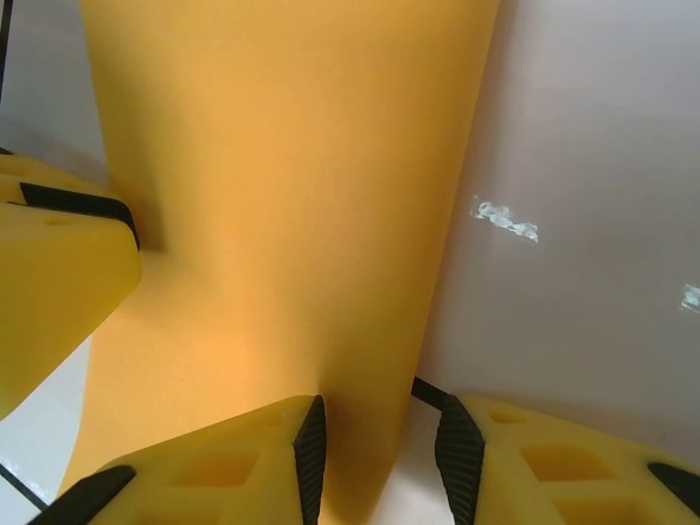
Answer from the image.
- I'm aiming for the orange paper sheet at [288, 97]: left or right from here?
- I'm going with left.
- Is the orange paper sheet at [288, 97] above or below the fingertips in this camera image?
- In the camera image, the orange paper sheet at [288, 97] is above the fingertips.
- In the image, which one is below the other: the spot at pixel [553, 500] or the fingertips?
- The spot at pixel [553, 500] appears below the fingertips in the image.
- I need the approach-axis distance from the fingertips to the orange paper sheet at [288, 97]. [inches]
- 1.1 in ahead.
